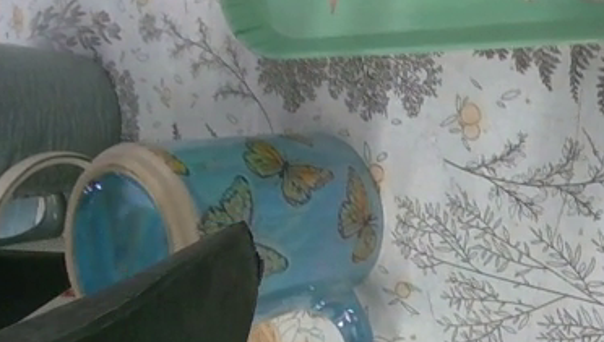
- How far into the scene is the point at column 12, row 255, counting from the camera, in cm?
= 31.6
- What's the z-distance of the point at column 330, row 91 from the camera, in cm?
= 36.4
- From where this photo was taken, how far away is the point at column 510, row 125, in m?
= 0.295
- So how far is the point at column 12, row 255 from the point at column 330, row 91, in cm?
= 15.7
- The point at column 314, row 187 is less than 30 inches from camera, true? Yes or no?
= yes
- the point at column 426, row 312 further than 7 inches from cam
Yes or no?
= yes
